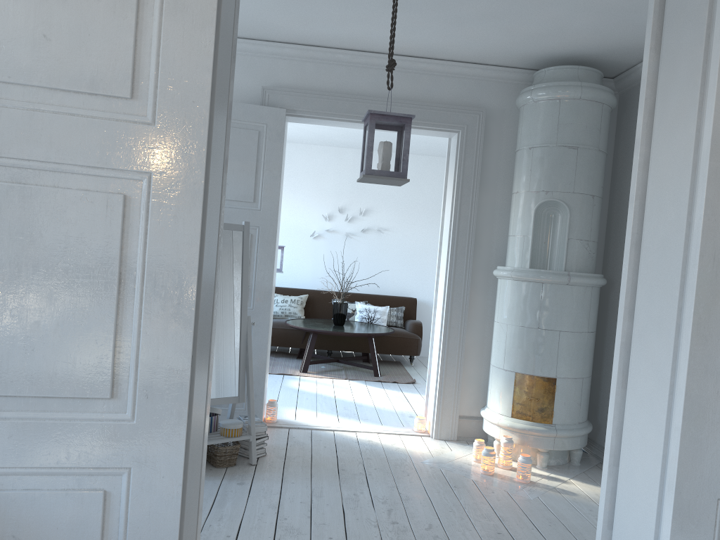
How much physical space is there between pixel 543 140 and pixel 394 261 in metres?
4.58

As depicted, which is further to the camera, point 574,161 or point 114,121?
point 574,161

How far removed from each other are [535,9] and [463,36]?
2.02 ft

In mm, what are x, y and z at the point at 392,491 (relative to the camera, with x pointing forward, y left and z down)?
(3576, -188, 1207)

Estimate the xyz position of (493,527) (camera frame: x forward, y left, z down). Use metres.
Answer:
(3.21, -0.69, 1.27)

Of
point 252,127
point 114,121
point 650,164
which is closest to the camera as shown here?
point 114,121

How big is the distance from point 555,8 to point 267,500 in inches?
124

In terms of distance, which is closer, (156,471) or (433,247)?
(156,471)

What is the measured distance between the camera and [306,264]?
8606mm

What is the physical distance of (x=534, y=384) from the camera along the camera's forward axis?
4.20m

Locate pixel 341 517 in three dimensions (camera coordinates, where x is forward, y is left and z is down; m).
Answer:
(3.18, 0.10, 1.20)

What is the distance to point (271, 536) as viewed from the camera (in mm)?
2907

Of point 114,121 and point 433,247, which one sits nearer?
point 114,121

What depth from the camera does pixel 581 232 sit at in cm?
421

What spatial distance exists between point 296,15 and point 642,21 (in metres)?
2.06

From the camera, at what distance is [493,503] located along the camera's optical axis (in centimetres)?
352

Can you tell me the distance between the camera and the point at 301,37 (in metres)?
4.33

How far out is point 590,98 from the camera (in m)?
4.15

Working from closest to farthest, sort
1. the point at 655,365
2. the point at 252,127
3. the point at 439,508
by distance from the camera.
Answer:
the point at 655,365
the point at 439,508
the point at 252,127

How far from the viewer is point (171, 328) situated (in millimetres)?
1525

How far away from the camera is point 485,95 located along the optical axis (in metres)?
4.69

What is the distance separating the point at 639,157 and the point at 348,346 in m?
5.96

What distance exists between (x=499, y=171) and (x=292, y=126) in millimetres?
3428
